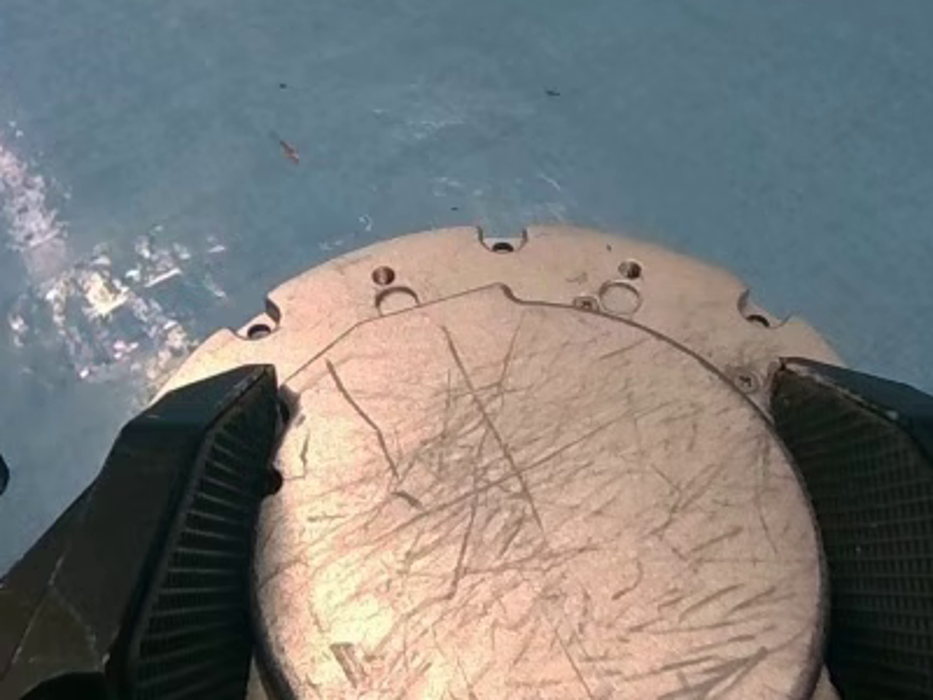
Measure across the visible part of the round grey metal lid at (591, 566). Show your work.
Actual span ≈ 5.2 cm
Edges: (260, 559), (819, 571)
Span in pixels = √((819 - 260)² + (571 - 559)²) = 559 px
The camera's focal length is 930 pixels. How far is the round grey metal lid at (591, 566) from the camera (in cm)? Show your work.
Depth = focal length · actual span / span in pixels = 930 · 5.2 / 559 = 8.7 cm
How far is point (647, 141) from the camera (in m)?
0.204
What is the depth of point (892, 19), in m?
0.224
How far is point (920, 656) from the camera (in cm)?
7.3
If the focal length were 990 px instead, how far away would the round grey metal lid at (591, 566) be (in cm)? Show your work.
Depth = focal length · actual span / span in pixels = 990 · 5.2 / 559 = 9.2 cm
